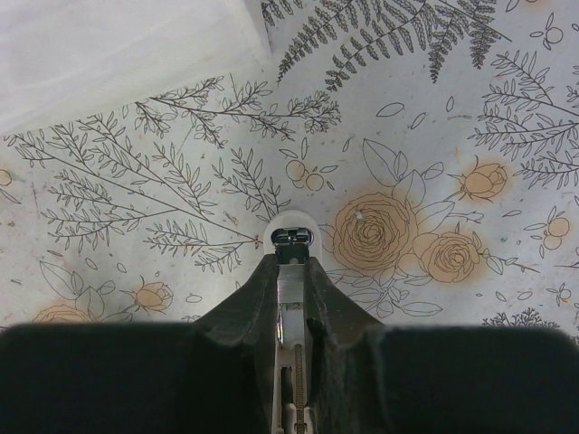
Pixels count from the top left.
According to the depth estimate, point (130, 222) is 6.8 inches from the camera.
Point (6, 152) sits 6.5 inches from the camera.
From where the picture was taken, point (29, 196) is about 6.7 inches away.
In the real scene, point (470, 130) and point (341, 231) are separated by 2.9 inches, point to point.
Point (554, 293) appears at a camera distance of 7.0 inches.
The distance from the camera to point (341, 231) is 6.7 inches.
